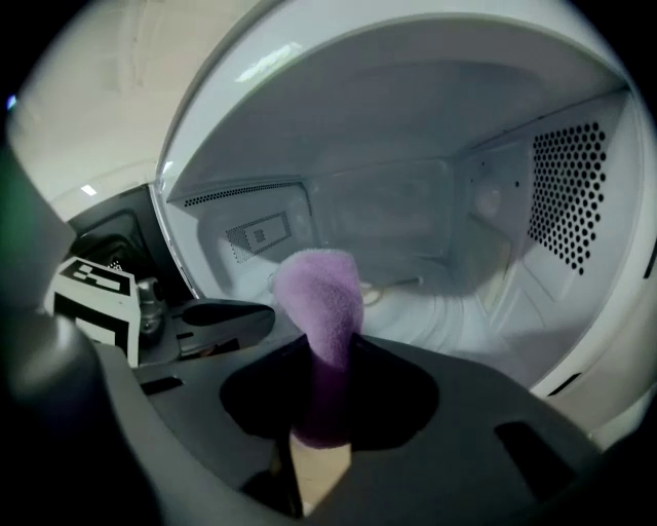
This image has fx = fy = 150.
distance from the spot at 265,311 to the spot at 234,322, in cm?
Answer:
3.1 centimeters
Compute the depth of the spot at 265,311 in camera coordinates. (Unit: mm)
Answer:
136 millimeters
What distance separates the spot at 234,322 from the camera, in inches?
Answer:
4.3 inches
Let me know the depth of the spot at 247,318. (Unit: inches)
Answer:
4.7 inches
